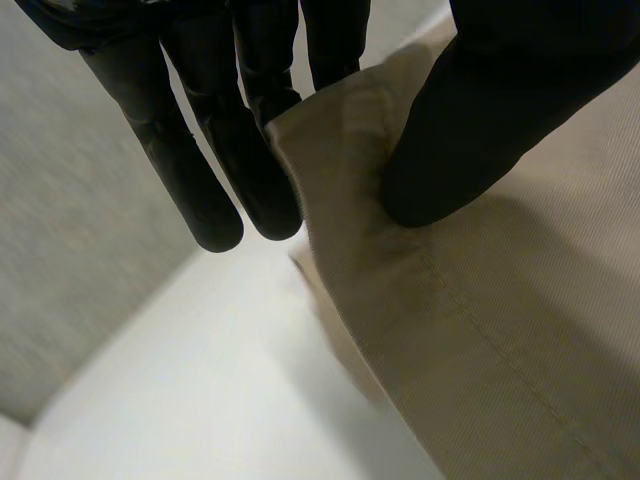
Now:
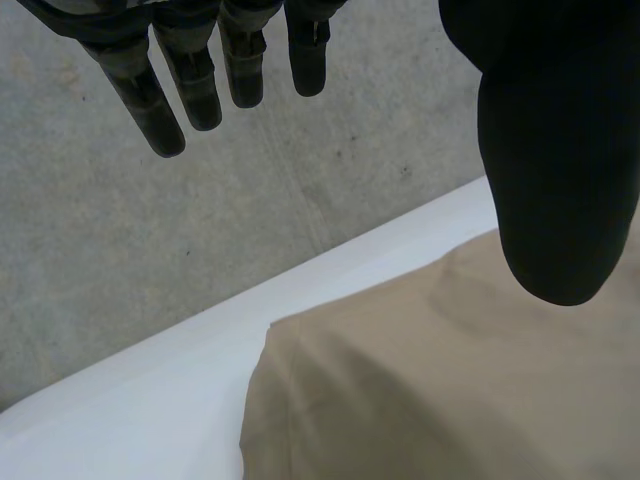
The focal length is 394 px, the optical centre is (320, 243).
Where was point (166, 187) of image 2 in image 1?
[215, 252]
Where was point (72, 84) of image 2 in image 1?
[96, 191]
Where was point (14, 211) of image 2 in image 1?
[89, 329]
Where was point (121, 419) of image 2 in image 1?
out of view
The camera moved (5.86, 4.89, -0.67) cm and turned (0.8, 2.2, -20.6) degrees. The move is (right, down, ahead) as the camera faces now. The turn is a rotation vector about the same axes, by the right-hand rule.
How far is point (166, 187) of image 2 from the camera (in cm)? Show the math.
Match in image 1: (215, 252)
Lens distortion: small
Corrected for the turn = (215, 252) rotated by (-0.8, -2.2, 20.6) degrees = (202, 217)
Disparity in x = 202 - 166 = 36 px
Pixels from centre = 202 - 320 = -118 px
Depth = (focal length × move right - pixels from centre × move ahead) / disparity = (394 × 5.86 - (-118) × (-0.67)) / 36 = (2308.84 - 79.06) / 36 = 2229.78 / 36 = 61.9 cm
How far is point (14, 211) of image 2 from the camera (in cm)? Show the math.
Match in image 1: (89, 329)
Lens distortion: small
Corrected for the turn = (89, 329) rotated by (-0.8, -2.2, 20.6) degrees = (51, 245)
Disparity in x = 51 - 14 = 37 px
Pixels from centre = 51 - 320 = -269 px
Depth = (focal length × move right - pixels from centre × move ahead) / disparity = (394 × 5.86 - (-269) × (-0.67)) / 37 = (2308.84 - 180.23) / 37 = 2128.61 / 37 = 57.5 cm
